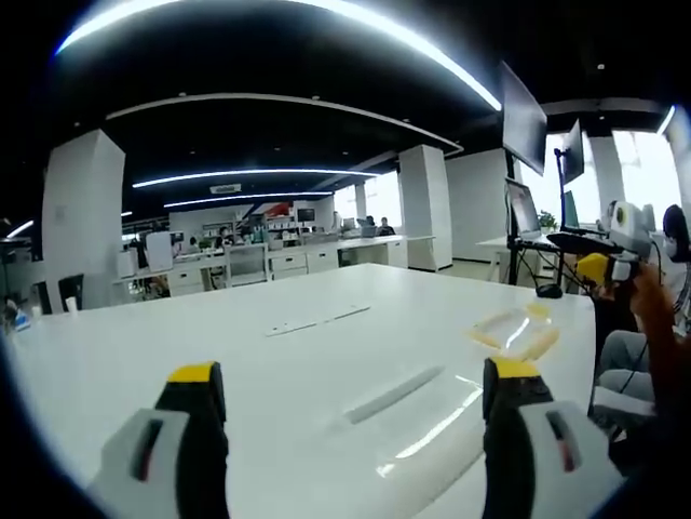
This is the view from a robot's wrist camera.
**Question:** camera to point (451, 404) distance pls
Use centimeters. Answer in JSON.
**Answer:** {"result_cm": 22.8}

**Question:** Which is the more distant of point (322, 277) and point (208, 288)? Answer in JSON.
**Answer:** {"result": "point (208, 288)"}

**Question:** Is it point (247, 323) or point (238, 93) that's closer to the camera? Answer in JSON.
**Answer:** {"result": "point (247, 323)"}

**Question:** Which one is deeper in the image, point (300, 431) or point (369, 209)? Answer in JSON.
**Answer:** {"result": "point (369, 209)"}

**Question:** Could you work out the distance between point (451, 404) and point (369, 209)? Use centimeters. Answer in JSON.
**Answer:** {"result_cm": 642.9}

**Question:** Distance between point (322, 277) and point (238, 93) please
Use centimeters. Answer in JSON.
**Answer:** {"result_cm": 245.6}

